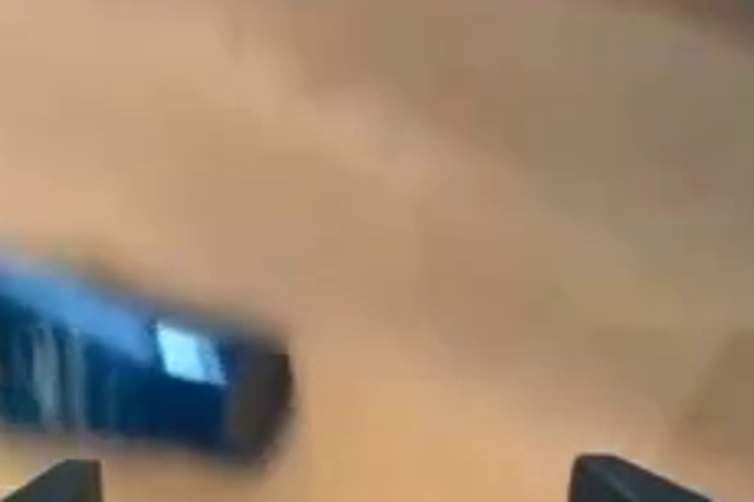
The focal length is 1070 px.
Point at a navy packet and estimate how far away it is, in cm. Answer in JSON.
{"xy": [86, 375], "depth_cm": 22.6}
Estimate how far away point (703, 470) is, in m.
0.20
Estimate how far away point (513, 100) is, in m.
0.20
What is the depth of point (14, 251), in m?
0.25
